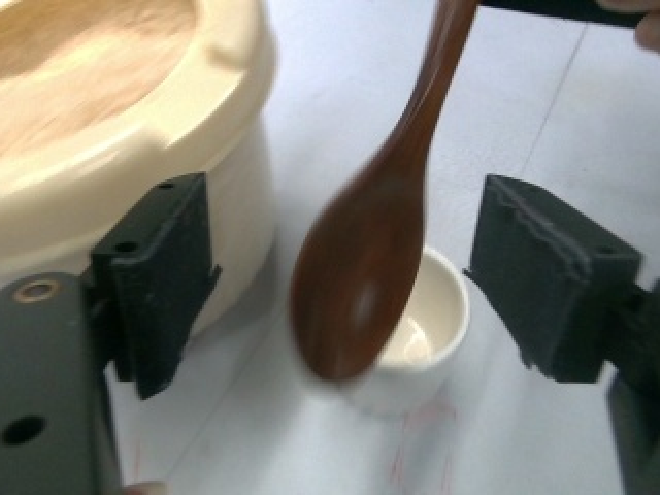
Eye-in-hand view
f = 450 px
(1) Using depth, how far is the spot at pixel [539, 128] from the spot at pixel [384, 463]?
Solution: 27.1 centimetres
(2) Using depth, how far is the spot at pixel [36, 283] from the spot at pixel [403, 405]?
Solution: 17.6 centimetres
(3) Using depth, how far is the spot at pixel [584, 209] from the spot at pixel [520, 444]?
Solution: 16.5 centimetres
(4) What's the z-distance of the spot at pixel [539, 128] from the camera?
Solution: 34.8 centimetres
(5) What's the depth to the spot at pixel [36, 283]?
Solution: 7.5 centimetres
